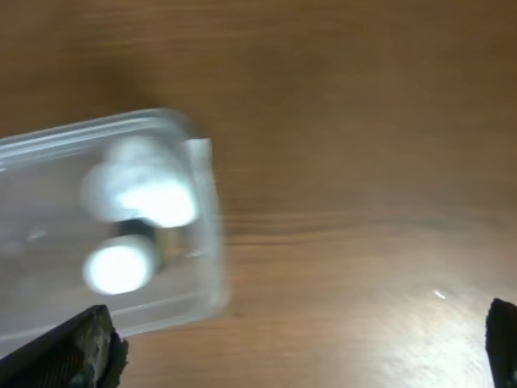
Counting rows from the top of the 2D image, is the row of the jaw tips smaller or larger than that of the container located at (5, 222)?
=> larger
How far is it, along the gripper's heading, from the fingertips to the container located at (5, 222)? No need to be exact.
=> 0.22 meters
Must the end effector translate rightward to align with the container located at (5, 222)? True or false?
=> false
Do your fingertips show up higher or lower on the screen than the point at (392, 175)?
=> lower
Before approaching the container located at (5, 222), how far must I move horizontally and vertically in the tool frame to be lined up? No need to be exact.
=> left: 0.24 meters, down: 0.10 meters
